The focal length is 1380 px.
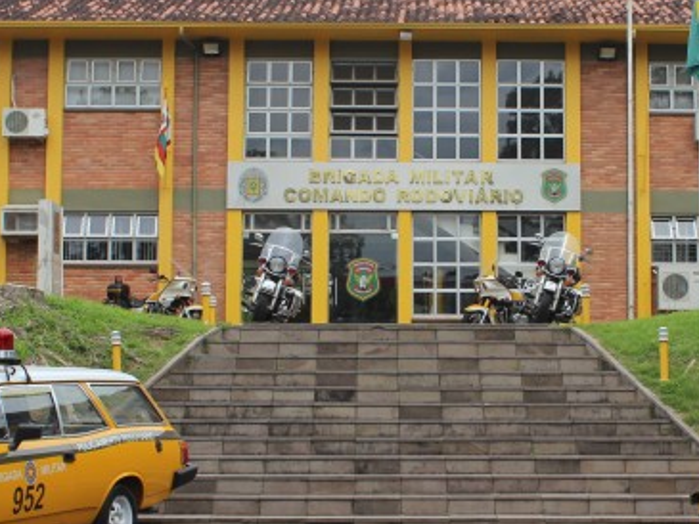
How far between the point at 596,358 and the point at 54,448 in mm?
9696

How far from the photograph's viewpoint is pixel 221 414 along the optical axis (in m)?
16.3

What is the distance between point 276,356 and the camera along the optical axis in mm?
18635

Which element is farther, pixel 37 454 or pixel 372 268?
pixel 372 268

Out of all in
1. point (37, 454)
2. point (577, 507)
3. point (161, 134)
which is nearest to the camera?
point (37, 454)

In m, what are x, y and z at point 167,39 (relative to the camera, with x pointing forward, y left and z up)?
(28.31, 3.69, 4.54)

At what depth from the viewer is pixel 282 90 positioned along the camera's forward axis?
2842 cm

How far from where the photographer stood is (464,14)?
92.0 feet

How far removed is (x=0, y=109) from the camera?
28.5 meters

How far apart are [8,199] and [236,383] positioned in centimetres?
1261

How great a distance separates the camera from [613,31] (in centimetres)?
2736

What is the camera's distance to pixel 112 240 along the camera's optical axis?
91.8ft

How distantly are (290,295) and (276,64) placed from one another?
263 inches

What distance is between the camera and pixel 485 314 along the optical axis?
23.6 meters

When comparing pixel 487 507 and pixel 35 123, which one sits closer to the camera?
pixel 487 507

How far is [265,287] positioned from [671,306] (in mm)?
8343

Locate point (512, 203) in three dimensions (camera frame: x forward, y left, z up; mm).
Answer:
(27703, -3291, 1181)

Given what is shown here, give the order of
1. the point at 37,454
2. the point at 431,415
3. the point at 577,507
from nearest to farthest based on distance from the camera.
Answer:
the point at 37,454, the point at 577,507, the point at 431,415

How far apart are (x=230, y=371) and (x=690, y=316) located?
22.5ft

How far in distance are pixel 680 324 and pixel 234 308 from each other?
10.6m

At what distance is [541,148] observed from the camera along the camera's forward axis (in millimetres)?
28067

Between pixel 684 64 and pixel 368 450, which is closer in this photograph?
pixel 368 450

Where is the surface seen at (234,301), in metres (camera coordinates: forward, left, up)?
(27.39, 2.26, -0.77)
